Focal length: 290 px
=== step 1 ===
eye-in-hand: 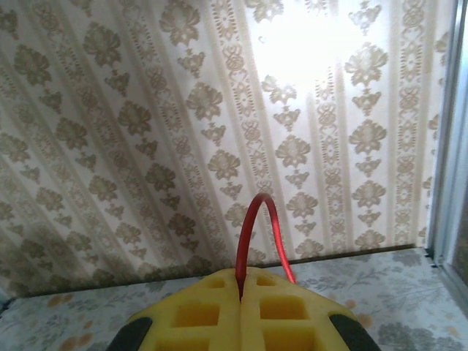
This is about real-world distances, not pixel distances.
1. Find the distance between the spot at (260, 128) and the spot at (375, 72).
21.7 centimeters
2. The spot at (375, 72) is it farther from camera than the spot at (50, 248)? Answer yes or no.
No
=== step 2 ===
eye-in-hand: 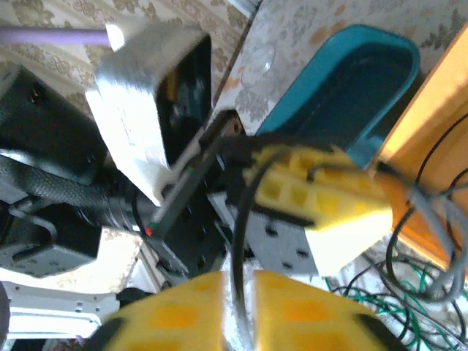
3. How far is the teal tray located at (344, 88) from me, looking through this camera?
43.2 centimeters
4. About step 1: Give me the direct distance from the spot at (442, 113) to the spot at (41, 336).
100.3 centimeters
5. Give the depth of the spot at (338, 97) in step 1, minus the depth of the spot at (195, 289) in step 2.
42.4 centimeters
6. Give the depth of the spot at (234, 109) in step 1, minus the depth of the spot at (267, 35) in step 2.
-14.7 centimeters
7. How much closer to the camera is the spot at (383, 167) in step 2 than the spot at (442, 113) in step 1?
20.5 centimeters
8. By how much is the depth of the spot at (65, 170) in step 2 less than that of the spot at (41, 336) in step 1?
54.0 centimeters
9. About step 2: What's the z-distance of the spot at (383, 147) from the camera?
28.7 centimeters
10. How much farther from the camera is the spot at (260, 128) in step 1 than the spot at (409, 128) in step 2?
25.3 centimeters
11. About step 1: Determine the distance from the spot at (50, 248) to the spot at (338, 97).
78.4 centimeters
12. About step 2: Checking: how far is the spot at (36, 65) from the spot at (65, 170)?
60.8 centimeters
